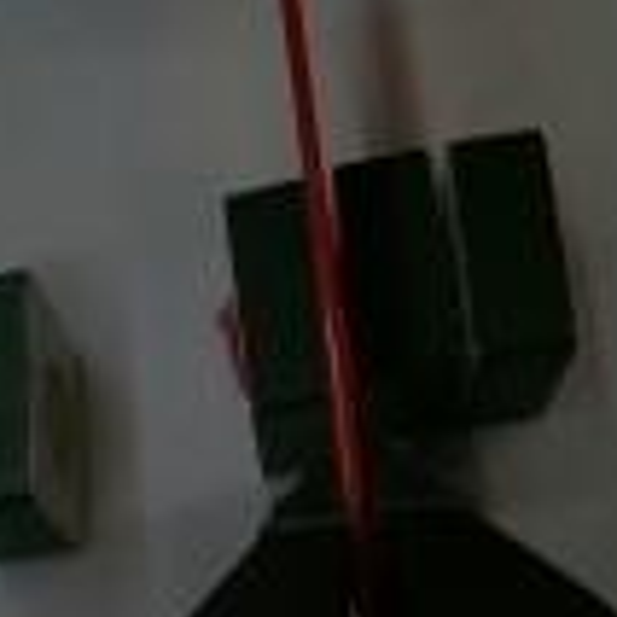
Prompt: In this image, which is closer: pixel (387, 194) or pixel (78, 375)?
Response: pixel (387, 194)

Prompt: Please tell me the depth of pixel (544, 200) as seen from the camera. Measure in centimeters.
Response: 15.4

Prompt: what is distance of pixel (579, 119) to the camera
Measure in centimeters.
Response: 20.1

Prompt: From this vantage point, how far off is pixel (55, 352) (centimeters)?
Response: 17.3

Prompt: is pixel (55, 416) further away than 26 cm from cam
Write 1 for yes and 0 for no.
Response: 0

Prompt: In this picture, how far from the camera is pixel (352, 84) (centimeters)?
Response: 20.8

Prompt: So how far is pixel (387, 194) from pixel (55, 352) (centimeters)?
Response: 6.7

